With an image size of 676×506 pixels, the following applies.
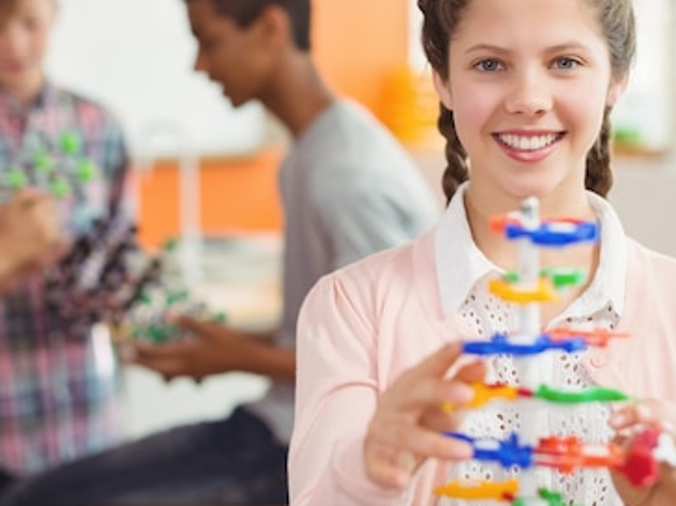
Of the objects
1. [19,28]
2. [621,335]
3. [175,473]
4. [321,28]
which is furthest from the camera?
[321,28]

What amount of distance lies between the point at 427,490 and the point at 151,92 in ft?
16.0

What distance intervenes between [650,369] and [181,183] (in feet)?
16.3

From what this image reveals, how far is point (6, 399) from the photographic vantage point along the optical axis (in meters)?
3.28

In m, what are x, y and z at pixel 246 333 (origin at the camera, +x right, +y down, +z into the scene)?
(-0.16, 0.14, 2.84)

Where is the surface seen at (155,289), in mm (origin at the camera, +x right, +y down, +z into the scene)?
(-334, 66, 2907)

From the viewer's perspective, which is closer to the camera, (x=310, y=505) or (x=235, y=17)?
(x=310, y=505)

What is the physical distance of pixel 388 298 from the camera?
1.58 metres

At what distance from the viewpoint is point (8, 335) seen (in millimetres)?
3281

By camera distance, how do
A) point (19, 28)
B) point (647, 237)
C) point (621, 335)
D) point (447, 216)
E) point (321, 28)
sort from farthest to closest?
point (321, 28) → point (647, 237) → point (19, 28) → point (447, 216) → point (621, 335)

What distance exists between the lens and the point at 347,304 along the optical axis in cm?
158

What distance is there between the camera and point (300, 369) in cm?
158

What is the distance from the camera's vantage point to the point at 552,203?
1.58m

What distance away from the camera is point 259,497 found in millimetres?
2743

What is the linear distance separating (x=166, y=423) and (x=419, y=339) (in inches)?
139

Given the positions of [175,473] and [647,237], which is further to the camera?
[647,237]

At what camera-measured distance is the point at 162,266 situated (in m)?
2.95

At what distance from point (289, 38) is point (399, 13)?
14.4ft

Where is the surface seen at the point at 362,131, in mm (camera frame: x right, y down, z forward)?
(41, -207, 2687)

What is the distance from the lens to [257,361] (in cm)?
262

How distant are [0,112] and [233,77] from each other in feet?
2.41

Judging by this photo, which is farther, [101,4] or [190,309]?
[101,4]

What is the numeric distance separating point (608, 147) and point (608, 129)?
26 millimetres
